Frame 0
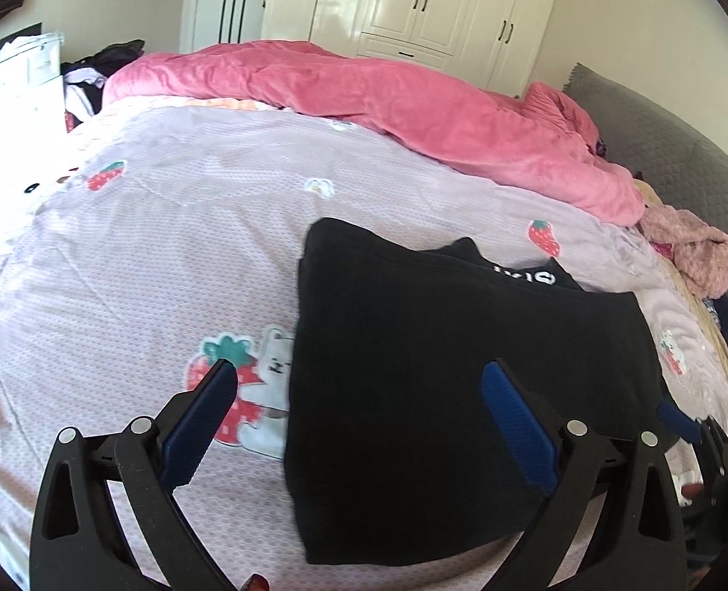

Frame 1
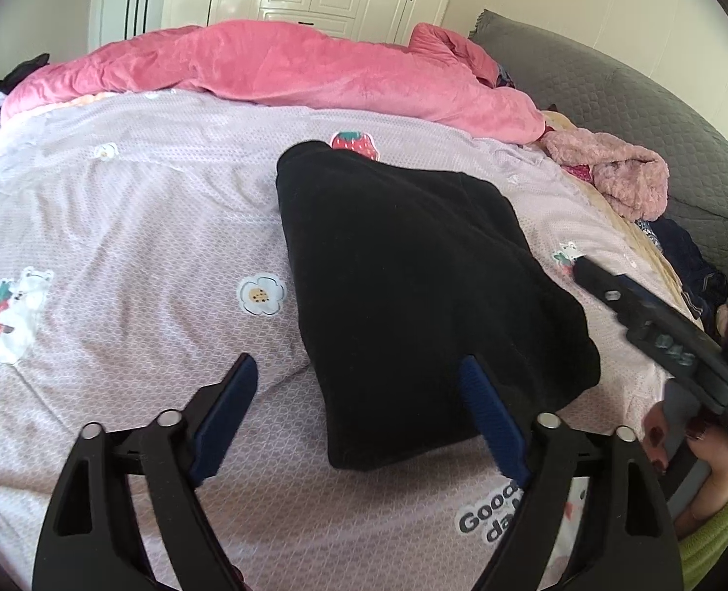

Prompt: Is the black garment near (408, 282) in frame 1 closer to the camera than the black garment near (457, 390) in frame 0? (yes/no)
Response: yes

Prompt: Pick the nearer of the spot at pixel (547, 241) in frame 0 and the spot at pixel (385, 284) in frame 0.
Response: the spot at pixel (385, 284) in frame 0

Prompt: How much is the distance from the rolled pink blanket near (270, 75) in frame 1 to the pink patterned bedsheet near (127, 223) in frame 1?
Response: 334 millimeters

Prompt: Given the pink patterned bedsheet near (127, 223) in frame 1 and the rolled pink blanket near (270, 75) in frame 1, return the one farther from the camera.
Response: the rolled pink blanket

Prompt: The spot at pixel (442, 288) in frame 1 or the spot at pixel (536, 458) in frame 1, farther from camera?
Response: the spot at pixel (442, 288) in frame 1

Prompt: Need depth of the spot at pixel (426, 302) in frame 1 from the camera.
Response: 144 millimeters

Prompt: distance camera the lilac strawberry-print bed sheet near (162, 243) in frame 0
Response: 212 millimeters

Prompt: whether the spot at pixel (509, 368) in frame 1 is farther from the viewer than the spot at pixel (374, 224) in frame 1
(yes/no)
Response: no

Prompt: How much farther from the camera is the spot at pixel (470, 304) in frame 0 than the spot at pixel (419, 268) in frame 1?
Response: 68 millimeters

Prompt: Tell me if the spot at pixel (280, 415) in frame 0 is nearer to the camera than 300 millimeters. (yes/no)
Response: yes

